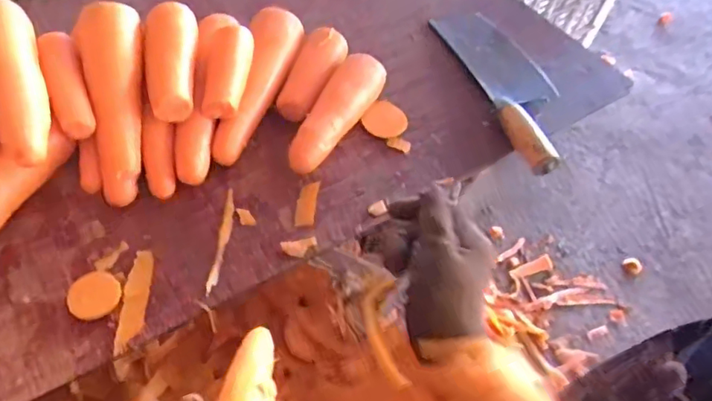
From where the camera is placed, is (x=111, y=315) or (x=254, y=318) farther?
(x=254, y=318)

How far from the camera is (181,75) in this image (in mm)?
503

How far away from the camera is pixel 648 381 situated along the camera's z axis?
0.456 metres

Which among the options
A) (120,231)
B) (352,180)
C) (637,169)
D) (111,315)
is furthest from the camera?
(637,169)

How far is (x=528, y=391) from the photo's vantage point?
38.1 centimetres

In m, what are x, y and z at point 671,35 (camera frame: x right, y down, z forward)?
(0.708, -0.376, 1.278)

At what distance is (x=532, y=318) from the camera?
34.15 inches

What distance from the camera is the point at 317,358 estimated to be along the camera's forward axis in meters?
0.564

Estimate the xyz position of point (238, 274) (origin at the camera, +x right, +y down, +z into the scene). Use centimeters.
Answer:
(-10.4, 6.4, 47.8)

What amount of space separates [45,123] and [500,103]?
459mm

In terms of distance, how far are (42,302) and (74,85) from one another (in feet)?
0.642

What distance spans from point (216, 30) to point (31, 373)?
13.76 inches

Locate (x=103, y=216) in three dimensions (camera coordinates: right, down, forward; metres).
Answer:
(-0.237, 0.015, 0.494)

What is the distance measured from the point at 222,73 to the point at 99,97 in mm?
118

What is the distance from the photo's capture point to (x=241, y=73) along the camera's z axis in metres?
0.529

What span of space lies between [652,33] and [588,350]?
2.585 feet

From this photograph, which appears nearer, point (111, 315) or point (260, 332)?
point (260, 332)

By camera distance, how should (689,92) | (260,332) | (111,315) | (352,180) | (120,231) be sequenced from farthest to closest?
(689,92)
(352,180)
(120,231)
(111,315)
(260,332)

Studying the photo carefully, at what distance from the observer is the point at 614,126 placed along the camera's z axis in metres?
1.114

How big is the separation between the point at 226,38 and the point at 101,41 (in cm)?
11.9

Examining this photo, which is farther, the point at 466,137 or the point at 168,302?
the point at 466,137

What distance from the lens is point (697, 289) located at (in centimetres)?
94.5

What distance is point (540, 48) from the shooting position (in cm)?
70.7
